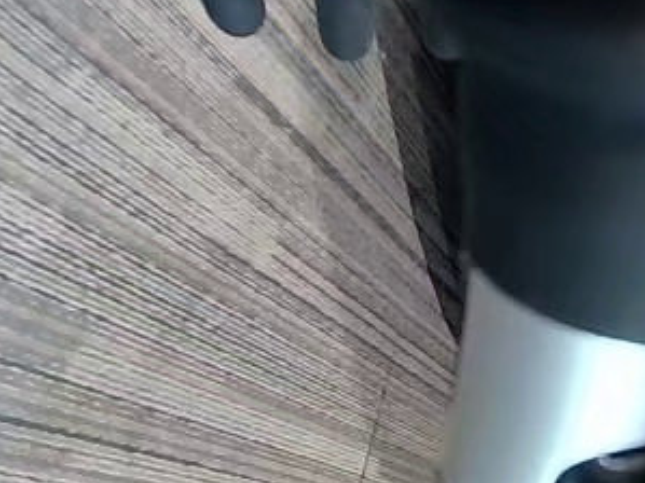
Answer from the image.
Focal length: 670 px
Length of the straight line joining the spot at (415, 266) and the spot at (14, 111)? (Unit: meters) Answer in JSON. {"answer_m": 0.454}
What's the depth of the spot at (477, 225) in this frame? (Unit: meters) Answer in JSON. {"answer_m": 0.078}
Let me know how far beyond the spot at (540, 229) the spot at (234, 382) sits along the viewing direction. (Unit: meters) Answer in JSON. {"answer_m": 0.444}
